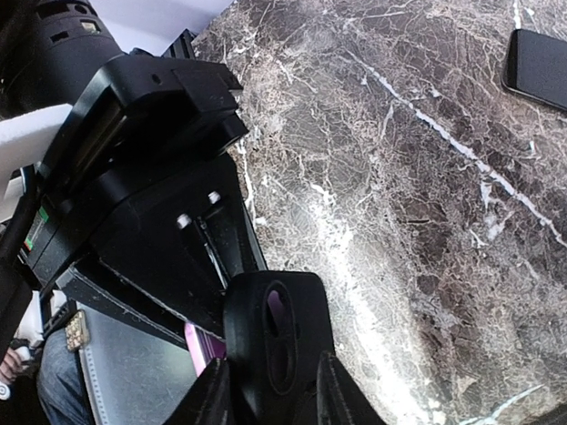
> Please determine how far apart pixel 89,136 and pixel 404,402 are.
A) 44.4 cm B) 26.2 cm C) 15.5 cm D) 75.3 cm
B
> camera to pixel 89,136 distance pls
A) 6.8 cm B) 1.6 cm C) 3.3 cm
A
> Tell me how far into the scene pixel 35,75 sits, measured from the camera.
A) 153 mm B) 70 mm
B
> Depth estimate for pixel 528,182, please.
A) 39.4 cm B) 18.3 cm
B
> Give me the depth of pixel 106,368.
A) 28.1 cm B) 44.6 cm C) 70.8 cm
B
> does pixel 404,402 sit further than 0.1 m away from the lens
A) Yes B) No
A
